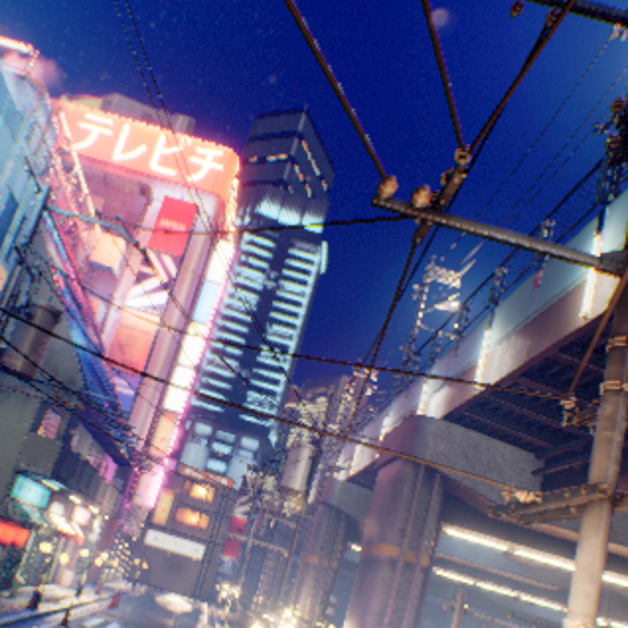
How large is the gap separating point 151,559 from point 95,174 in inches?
1491

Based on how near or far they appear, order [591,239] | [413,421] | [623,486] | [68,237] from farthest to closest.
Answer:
[68,237] → [413,421] → [623,486] → [591,239]

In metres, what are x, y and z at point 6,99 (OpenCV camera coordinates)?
(-7.75, -5.20, 16.11)

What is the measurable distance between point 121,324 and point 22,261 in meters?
29.5

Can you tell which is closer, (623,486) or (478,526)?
(623,486)

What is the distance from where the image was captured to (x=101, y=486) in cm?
2676

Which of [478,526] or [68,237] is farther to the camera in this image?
[68,237]

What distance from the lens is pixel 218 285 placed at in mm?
47514

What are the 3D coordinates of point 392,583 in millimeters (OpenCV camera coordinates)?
(2297, 8149, 18218)

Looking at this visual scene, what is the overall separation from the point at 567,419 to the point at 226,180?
148ft

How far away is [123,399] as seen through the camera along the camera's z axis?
4030 cm

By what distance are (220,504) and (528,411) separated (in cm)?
5099

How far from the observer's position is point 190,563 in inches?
2384

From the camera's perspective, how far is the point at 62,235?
1257 inches

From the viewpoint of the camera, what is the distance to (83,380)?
68.7ft

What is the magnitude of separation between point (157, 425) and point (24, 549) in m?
20.4

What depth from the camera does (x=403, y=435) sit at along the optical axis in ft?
67.0

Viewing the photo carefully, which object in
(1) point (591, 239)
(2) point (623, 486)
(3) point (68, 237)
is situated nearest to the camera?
(1) point (591, 239)

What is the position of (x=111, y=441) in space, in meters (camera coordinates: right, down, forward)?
(-9.71, 6.15, 28.56)

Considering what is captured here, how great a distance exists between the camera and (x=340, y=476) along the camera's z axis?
113 feet

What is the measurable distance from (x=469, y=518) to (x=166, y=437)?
2678cm

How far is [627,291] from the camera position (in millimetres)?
5731

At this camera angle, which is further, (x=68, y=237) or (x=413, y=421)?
(x=68, y=237)
